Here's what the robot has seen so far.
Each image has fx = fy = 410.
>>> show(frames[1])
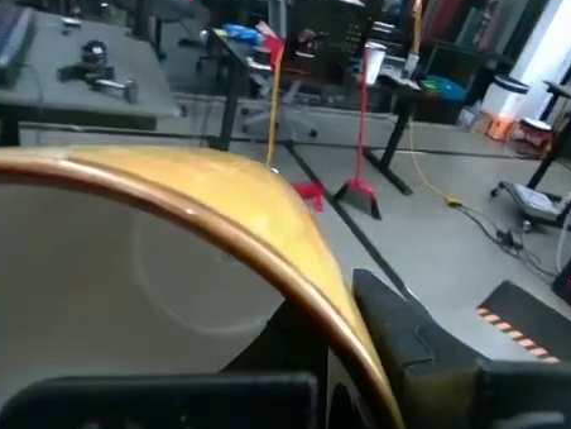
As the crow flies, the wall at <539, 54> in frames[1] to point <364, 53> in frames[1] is 3.36 metres.
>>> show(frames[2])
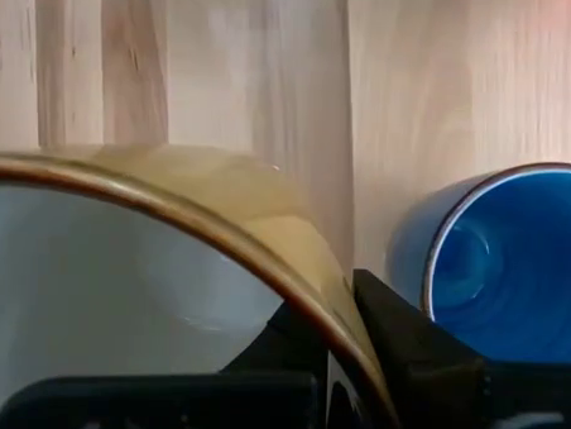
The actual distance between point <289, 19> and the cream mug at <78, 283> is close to 0.22 metres.
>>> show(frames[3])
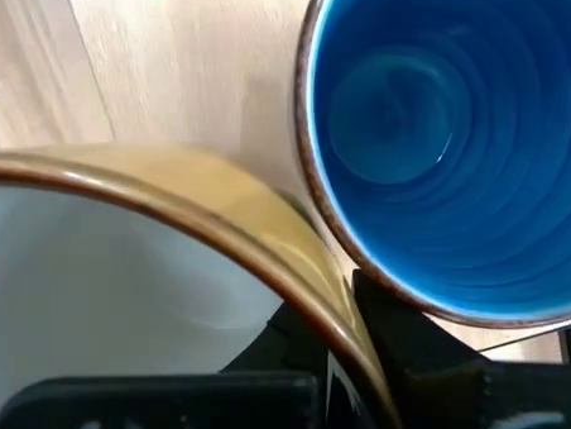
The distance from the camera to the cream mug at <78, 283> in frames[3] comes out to 0.14 metres.
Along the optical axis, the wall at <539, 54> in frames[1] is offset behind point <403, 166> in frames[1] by 0.90 metres.
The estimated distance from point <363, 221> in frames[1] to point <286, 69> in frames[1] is 1.05 metres.
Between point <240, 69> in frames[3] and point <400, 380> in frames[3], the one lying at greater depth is point <240, 69> in frames[3].
